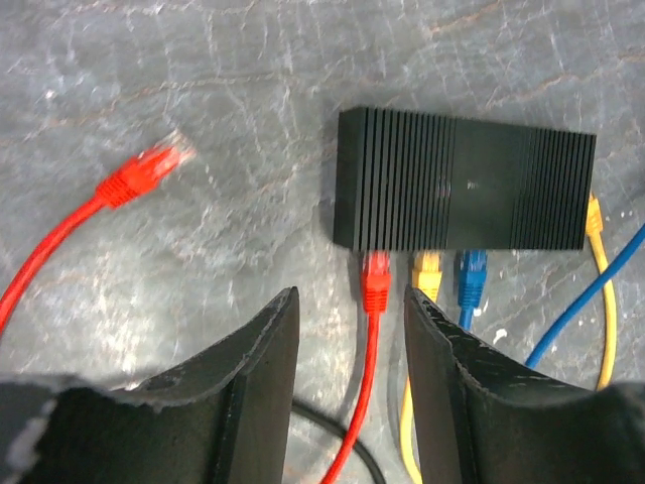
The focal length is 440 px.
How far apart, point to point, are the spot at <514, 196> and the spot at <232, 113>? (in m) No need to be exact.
About 0.15 meters, straight-line.

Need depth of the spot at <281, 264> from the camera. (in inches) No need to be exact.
9 inches from the camera.

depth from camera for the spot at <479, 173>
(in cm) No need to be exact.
Roughly 21 centimeters from the viewpoint.

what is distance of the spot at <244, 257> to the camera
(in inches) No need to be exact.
Somewhere near 8 inches.

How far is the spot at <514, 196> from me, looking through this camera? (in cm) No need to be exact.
I'd estimate 22 centimeters.

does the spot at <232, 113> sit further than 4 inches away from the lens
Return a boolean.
True

